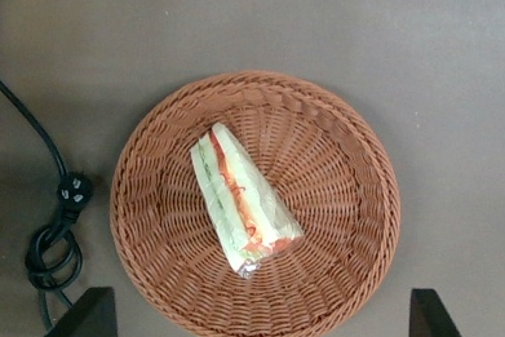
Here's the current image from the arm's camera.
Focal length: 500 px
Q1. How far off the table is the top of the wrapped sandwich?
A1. About 5.0 in.

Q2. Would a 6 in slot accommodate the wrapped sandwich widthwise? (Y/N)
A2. Y.

